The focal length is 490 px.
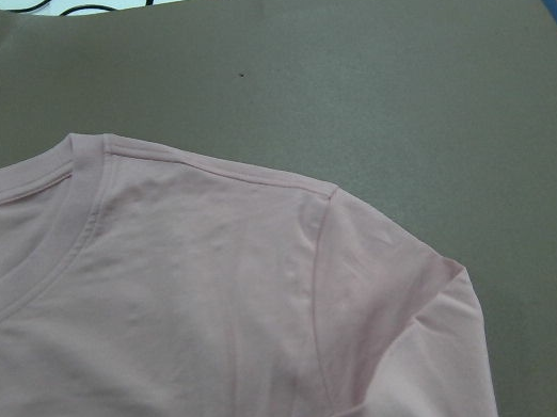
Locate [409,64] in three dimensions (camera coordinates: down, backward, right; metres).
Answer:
(-0.091, -0.308, 0.082)

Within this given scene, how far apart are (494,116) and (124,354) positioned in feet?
0.780

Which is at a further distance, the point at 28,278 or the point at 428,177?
the point at 428,177

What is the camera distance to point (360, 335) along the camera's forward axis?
0.227 m

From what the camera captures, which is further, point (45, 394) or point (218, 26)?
point (218, 26)

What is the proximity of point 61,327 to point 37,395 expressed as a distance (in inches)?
1.17

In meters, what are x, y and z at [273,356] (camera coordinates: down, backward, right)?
(0.067, -0.223, -0.002)

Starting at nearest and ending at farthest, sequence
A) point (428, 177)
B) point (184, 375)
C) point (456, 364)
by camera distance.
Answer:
1. point (456, 364)
2. point (184, 375)
3. point (428, 177)

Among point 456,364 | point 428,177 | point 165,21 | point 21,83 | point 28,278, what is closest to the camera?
point 456,364

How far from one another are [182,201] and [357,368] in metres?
0.122

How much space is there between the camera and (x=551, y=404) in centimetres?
21.0

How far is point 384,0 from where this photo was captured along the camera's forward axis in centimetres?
33.7

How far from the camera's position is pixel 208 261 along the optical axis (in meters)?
0.247

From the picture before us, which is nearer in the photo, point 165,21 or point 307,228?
point 307,228

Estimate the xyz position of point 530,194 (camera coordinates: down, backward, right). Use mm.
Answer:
(-7, -260, 134)

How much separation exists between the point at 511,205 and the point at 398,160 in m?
0.063

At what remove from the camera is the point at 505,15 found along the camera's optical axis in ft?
1.073

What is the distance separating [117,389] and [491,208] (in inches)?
7.94

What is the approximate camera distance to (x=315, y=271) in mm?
242

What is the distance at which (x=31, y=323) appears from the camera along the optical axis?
0.767 feet

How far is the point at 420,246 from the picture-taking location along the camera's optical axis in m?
0.247

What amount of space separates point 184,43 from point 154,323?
186 millimetres

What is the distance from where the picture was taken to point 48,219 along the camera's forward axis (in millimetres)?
261
